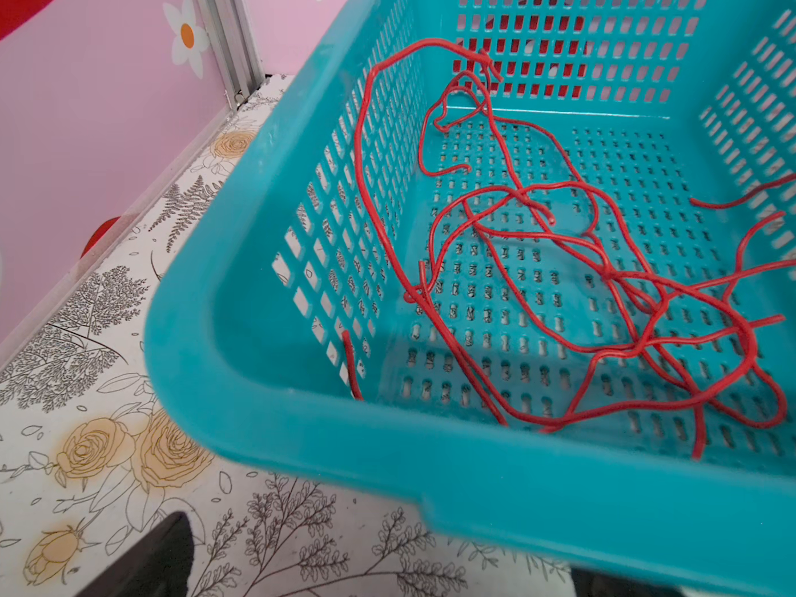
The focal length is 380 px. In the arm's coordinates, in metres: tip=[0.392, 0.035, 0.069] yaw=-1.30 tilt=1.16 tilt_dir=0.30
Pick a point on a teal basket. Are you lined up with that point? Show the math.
Teal basket: at (708, 76)
Spot straight below the gripper: (379, 535)
Offset right in the image ≈ 0.235 m
Offset up in the image ≈ 0.269 m
Image right, in the arm's axes = (cos(yaw), sin(yaw)) = (cos(-1.30), sin(-1.30)) = (0.267, -0.964)
Image up, in the arm's axes = (-sin(yaw), cos(yaw)) = (0.964, 0.267)
Move = offset right * image right + offset up * image up = 0.235 * (0.267, -0.964) + 0.269 * (0.964, 0.267) = (0.322, -0.155) m
Goal = tip + move = (0.392, 0.035) + (0.322, -0.155) = (0.714, -0.120) m
Distance to move = sqrt(0.322^2 + (-0.155)^2) = 0.357 m
Lined up (within 0.02 m)? 0.357 >= 0.02, so no
